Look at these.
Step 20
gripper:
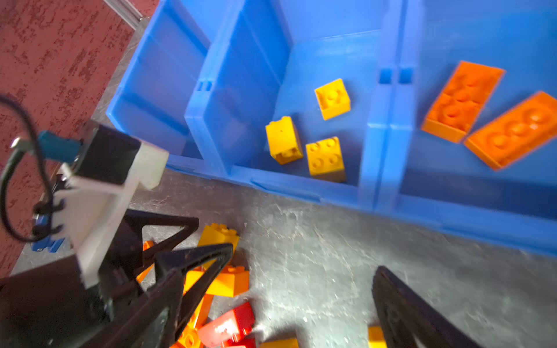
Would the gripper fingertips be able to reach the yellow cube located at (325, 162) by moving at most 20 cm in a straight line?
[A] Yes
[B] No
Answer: A
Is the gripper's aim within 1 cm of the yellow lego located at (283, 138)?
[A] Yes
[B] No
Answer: B
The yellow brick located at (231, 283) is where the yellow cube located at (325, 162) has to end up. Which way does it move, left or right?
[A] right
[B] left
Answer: B
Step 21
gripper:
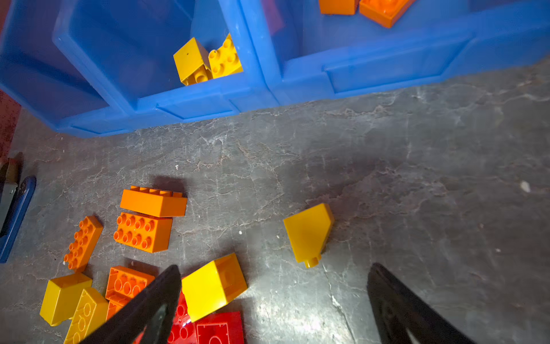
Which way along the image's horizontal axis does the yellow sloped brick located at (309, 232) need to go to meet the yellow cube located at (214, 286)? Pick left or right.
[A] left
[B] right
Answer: A
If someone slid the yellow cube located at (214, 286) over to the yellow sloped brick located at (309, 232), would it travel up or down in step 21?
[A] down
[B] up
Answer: B
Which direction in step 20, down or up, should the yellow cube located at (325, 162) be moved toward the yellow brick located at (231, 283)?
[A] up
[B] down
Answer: B
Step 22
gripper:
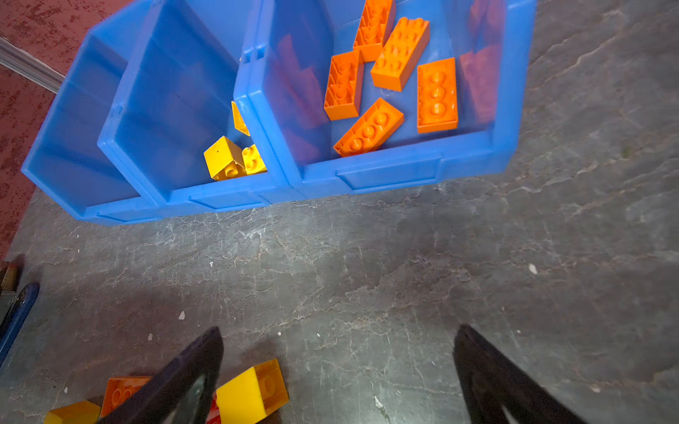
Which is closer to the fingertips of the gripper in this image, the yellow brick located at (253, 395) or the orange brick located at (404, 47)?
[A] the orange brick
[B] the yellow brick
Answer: B
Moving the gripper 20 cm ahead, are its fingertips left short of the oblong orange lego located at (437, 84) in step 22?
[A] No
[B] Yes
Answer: A
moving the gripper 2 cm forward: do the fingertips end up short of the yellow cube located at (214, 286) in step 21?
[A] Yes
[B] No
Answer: A
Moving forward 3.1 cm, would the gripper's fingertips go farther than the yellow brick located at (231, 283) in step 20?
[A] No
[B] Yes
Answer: A
